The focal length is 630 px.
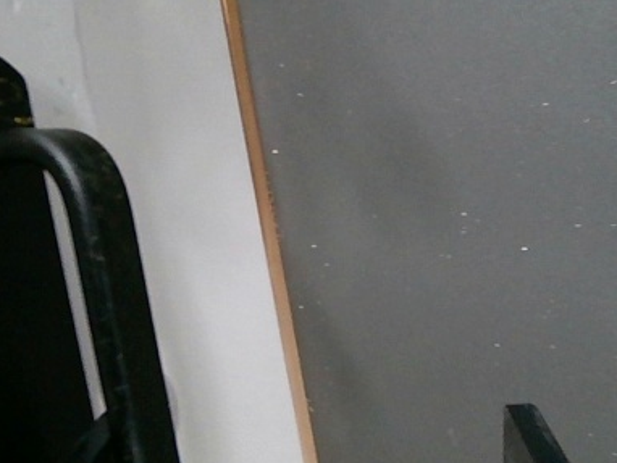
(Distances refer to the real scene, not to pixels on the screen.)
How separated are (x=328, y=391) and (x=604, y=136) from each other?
0.17 m

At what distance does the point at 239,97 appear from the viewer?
0.28m

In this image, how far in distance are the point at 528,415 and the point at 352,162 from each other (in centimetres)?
16.2

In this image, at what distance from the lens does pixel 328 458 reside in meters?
0.31

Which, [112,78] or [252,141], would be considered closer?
[112,78]

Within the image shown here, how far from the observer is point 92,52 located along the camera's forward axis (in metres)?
0.20

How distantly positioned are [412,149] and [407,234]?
0.04 meters

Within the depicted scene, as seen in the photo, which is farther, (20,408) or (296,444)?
(296,444)

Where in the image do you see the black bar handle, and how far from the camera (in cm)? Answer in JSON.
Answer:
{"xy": [100, 320], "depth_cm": 12.7}

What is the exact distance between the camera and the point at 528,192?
9.88 inches

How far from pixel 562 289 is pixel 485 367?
0.05m

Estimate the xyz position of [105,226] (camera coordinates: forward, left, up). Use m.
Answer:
(0.127, 0.039, 0.001)

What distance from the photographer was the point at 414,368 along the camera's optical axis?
0.928 feet

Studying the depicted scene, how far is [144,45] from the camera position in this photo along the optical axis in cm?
22.4

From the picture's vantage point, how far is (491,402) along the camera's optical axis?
0.27 m

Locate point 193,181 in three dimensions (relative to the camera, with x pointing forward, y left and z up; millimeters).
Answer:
(242, 43, 19)

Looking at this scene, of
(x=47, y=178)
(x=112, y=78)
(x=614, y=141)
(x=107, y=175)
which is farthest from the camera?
(x=614, y=141)

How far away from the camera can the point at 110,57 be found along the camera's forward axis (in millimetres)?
207
